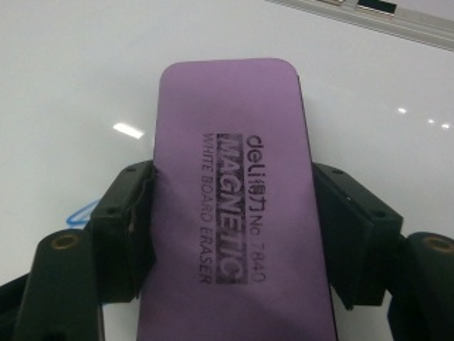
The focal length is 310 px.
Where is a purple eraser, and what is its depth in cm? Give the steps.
Pixel: (236, 287)
Edge pixels: (153, 200), (314, 200)
Span in the image = 314 - 153 = 161 px
Real span ~ 4.3 cm
Distance = focal length * real span / span in the image = 310 * 4.3 / 161 = 8.3 cm
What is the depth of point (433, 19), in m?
0.154
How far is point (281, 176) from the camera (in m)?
0.085
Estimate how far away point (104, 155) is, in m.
0.135
